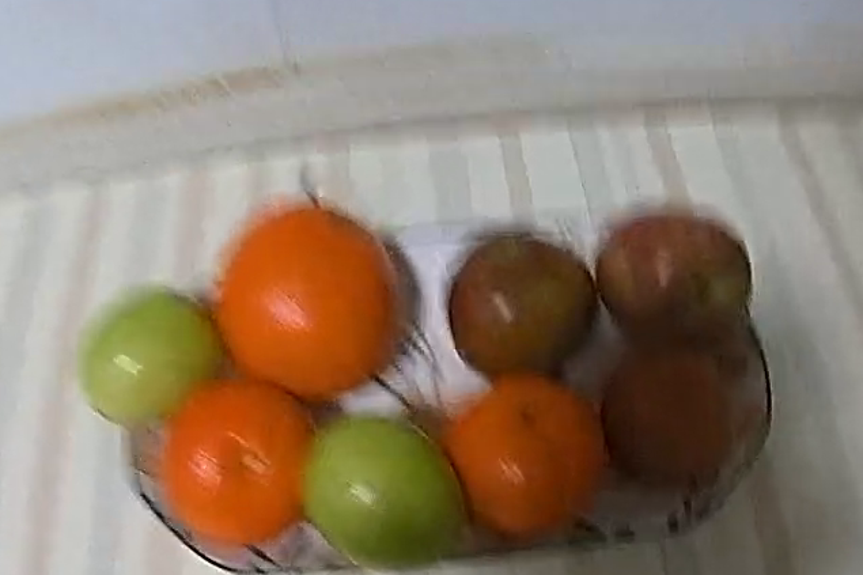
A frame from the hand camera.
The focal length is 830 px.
1. Hey, how wide's the green apple seen at (x=381, y=495)?
1. 5 cm 2. 3 cm
1
2. farther from camera: the fruit bowl or the green apple seen at (x=381, y=495)?
1. the green apple 2. the fruit bowl
2
